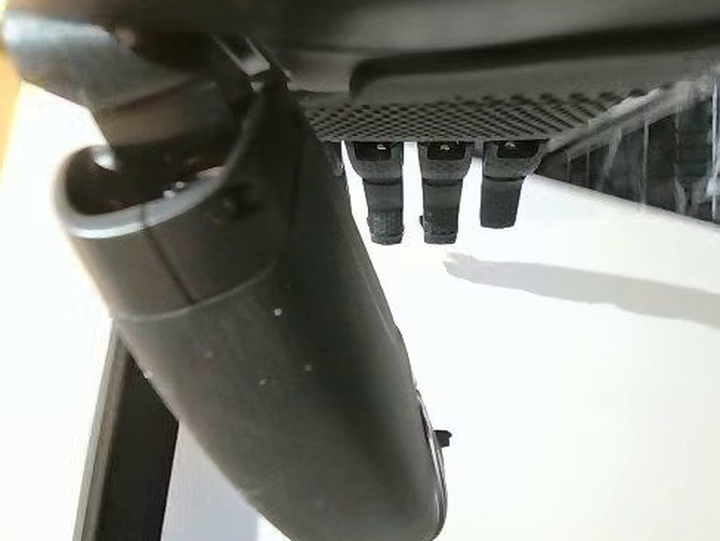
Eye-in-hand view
[INFO] point (257, 436) depth (from camera) (mm): 67
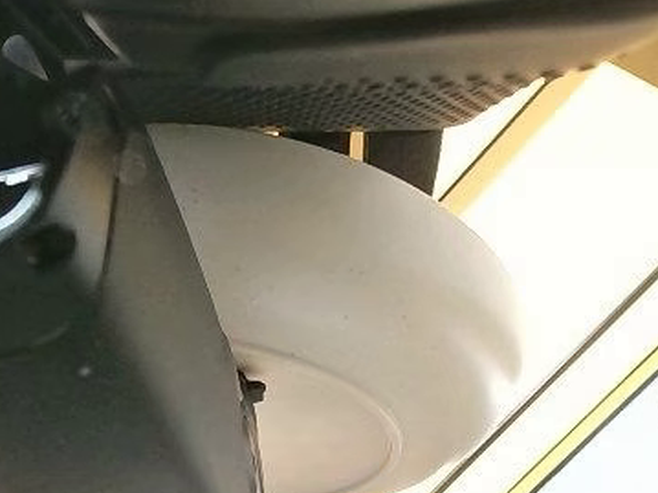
[INFO] point (418, 380) depth (from camera) (mm): 107
